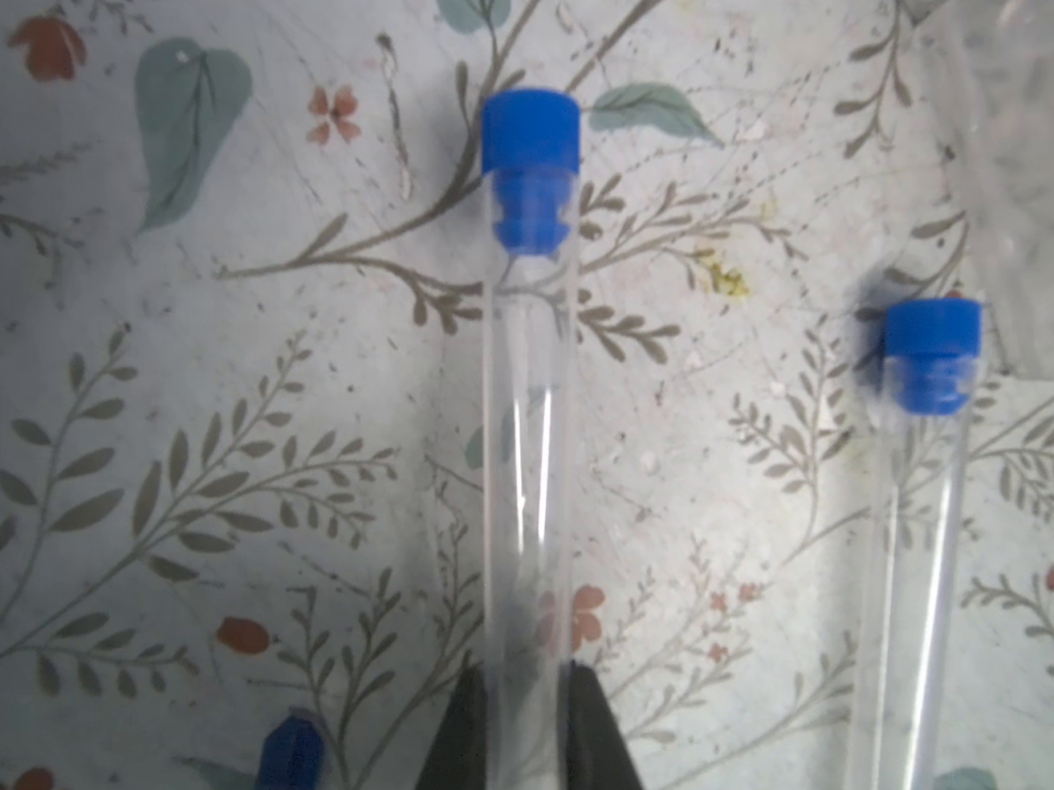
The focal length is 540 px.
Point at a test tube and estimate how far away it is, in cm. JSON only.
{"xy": [933, 327], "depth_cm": 10.3}
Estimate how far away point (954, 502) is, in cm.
11.5
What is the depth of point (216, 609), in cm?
10.1
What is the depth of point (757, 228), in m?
0.112
